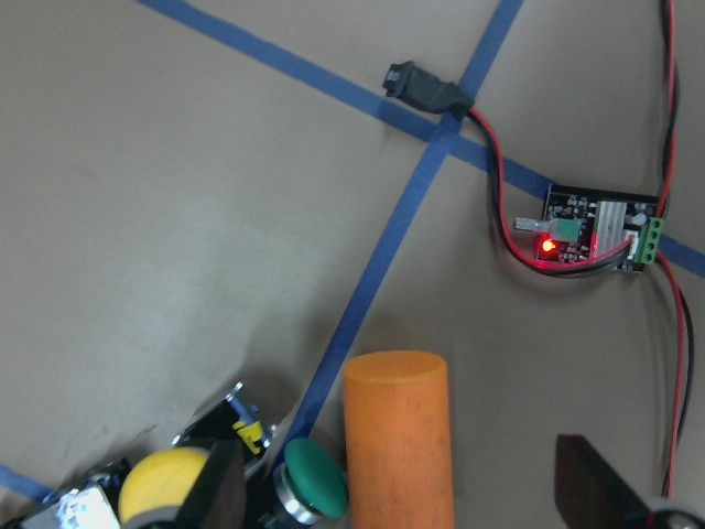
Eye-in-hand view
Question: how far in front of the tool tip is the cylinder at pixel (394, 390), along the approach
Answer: About 4.6 centimetres along the axis.

